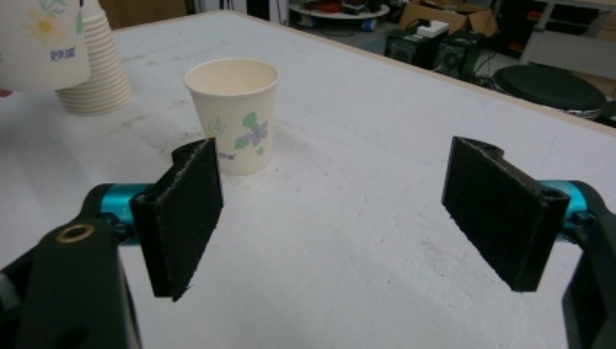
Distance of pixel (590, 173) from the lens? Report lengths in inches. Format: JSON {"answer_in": 11.7}
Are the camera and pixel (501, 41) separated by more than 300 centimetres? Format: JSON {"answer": false}
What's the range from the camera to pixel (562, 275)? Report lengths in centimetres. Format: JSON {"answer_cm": 21.0}
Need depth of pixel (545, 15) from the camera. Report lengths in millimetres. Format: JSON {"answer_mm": 1390}
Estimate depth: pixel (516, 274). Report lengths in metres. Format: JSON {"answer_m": 0.075}
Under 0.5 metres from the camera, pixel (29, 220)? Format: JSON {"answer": true}
